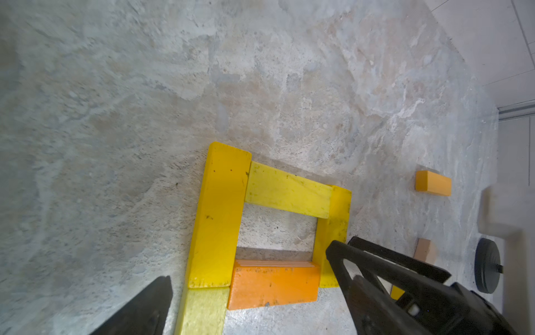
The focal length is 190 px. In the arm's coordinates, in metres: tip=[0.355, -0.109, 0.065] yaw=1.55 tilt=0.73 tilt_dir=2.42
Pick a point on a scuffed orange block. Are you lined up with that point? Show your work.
Scuffed orange block: pixel (275, 285)
Going straight down, the gripper lands at: (232, 258)
Offset right in the image ≈ 0.037 m
Offset up in the image ≈ -0.025 m
Image right, in the arm's axes = (cos(yaw), sin(yaw)) = (cos(1.55), sin(1.55)) = (0.021, 1.000)
Image up, in the arm's axes = (-sin(yaw), cos(yaw)) = (-1.000, 0.021)
Move = offset right · image right + offset up · image up = 0.037 · (0.021, 1.000) + (-0.025) · (-1.000, 0.021) = (0.026, 0.036) m
Goal = tip + move = (0.355, -0.109) + (0.026, 0.036) = (0.381, -0.073) m
Length of the move = √(0.026² + 0.036²) = 0.044 m
Lined up (within 0.02 m)? 0.044 ≥ 0.02, so no
